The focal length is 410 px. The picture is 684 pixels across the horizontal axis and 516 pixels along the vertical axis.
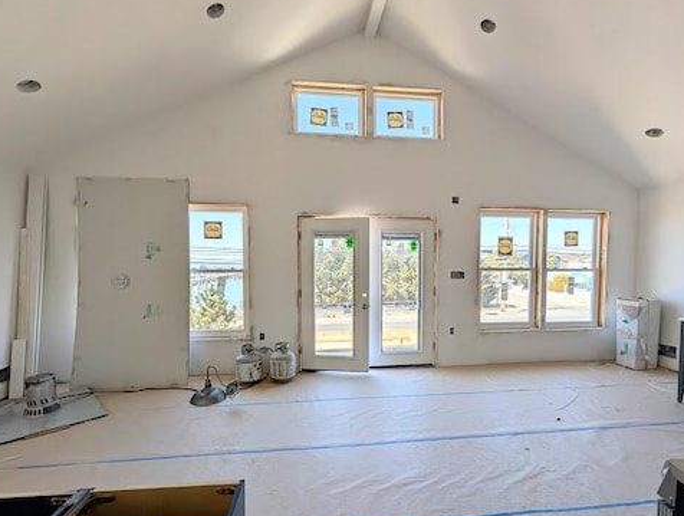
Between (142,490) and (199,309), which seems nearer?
(142,490)

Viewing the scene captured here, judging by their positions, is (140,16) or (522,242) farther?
(522,242)

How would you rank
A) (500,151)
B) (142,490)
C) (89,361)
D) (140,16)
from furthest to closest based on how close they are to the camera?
(500,151) > (89,361) > (140,16) > (142,490)

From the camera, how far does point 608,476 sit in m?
2.62

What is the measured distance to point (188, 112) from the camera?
16.8ft

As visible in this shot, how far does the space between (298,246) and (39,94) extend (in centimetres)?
290

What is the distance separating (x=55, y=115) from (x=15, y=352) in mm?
2493

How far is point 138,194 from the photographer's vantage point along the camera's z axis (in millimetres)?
4640

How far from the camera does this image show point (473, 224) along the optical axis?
5528 mm

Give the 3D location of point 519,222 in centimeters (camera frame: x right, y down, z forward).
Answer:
(248, -49, 572)

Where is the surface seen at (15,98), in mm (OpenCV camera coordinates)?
(-2811, -1363, 3645)

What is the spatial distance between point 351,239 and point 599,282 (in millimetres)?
3678

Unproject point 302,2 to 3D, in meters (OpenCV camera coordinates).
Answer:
(-0.39, -2.55, 4.25)

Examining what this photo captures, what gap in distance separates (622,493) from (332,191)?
13.5 feet

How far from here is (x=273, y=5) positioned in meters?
4.06

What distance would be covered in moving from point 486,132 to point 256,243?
340cm

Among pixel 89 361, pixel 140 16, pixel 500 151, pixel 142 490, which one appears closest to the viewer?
pixel 142 490

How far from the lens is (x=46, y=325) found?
15.7 feet

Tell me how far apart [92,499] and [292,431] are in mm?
2349

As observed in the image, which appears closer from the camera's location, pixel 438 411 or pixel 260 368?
pixel 438 411

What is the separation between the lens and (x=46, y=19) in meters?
3.04

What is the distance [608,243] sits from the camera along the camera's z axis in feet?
18.9

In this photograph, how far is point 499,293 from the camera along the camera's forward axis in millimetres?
5621
